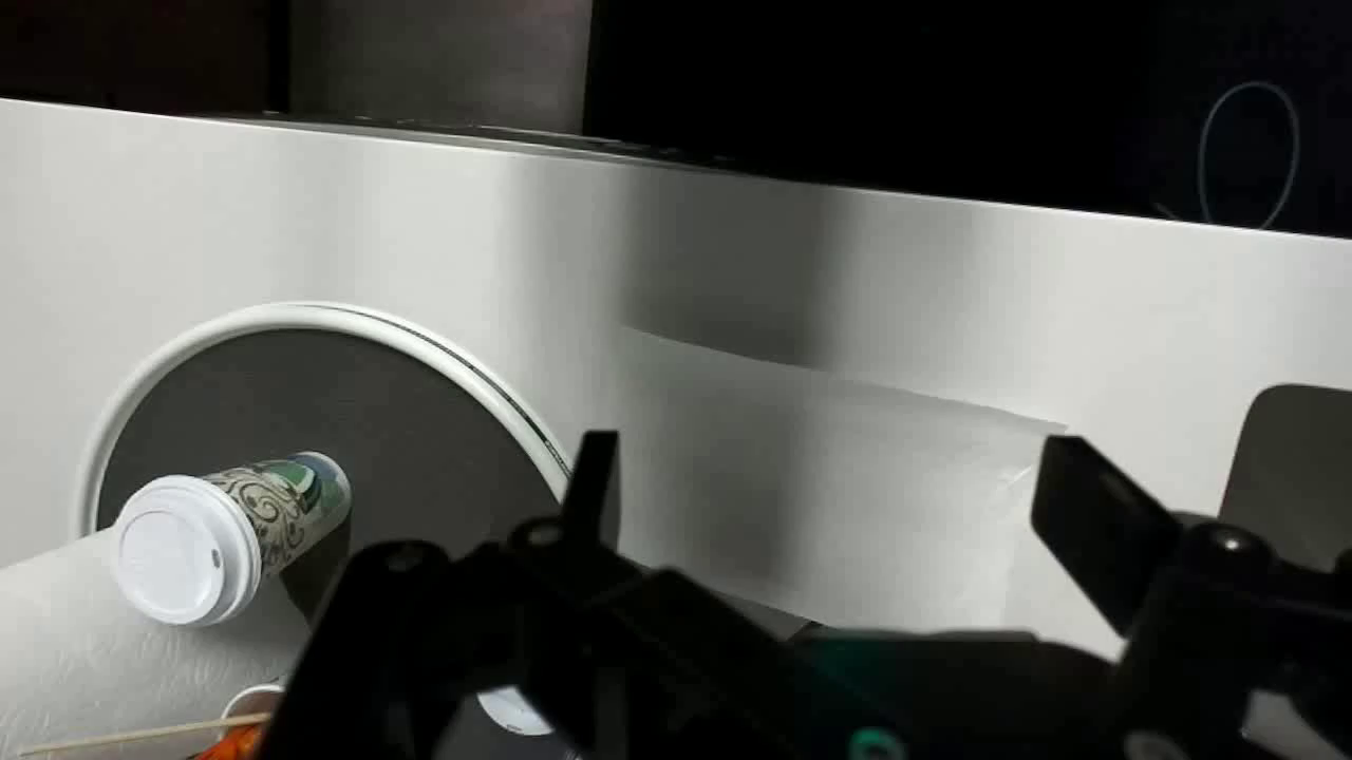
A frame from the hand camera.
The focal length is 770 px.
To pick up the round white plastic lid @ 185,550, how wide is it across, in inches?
3.2 inches

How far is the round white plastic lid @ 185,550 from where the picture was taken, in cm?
43.6 centimeters

